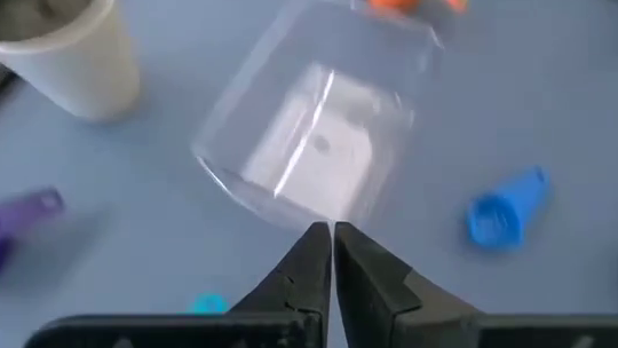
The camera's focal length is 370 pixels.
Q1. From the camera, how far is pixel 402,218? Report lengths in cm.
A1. Depth: 39.9 centimeters.

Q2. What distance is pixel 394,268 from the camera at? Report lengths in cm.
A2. 7.6 centimeters, roughly.

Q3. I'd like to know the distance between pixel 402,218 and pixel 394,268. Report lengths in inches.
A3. 13.2 inches

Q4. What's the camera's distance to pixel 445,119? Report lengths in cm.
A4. Approximately 45.8 centimeters.

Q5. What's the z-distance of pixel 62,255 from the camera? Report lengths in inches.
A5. About 14.1 inches.

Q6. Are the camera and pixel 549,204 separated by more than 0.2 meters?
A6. yes

